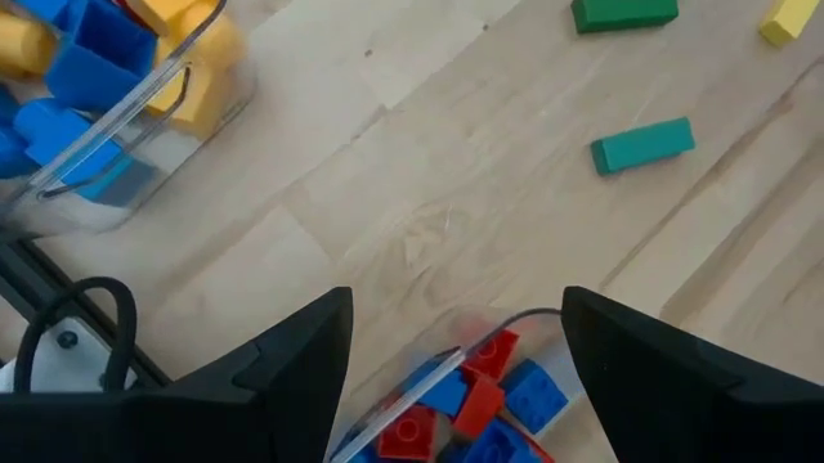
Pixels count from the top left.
Operator: Which of the yellow block located at (782, 25) or the small blue block located at (536, 400) could be slid left, as the camera sees it, without getting any closer to the other?
Robot: The small blue block
Operator: Which of the two gets the larger horizontal pixel coordinate, the small blue block located at (536, 400) or the yellow block located at (782, 25)?
Robot: The yellow block
